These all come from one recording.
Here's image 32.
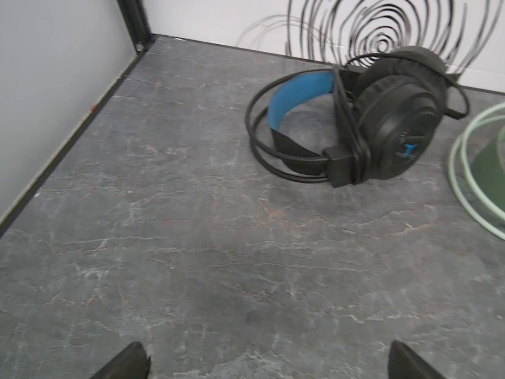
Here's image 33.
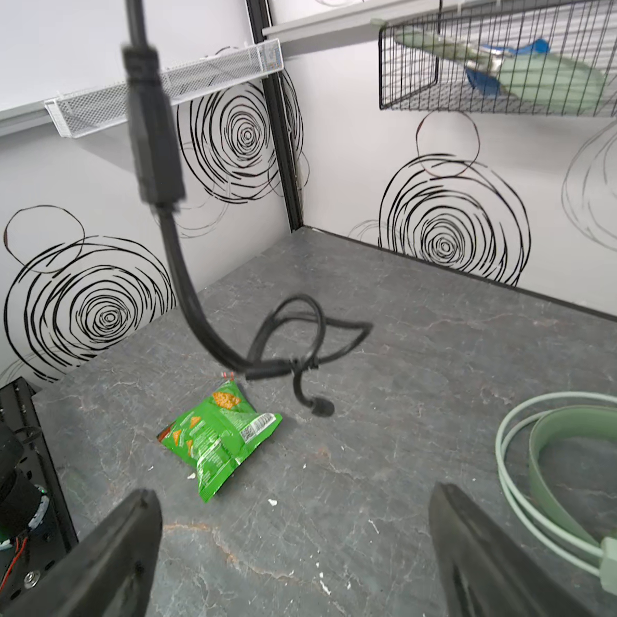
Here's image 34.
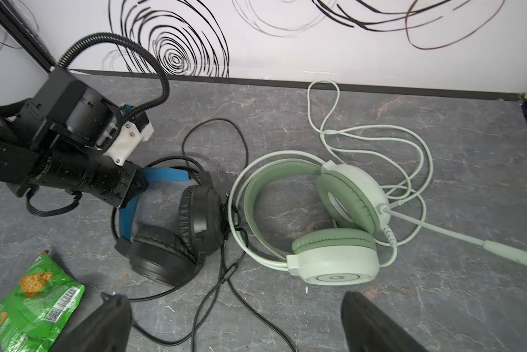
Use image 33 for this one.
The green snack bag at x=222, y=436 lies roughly 36.5 centimeters from the fingertips.
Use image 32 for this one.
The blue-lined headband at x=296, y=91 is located 31.3 centimeters from the end effector's fingertips.
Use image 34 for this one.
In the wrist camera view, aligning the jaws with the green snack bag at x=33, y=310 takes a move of 28.7 centimeters to the left and 22.1 centimeters down.
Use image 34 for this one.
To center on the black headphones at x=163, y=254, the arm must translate left.
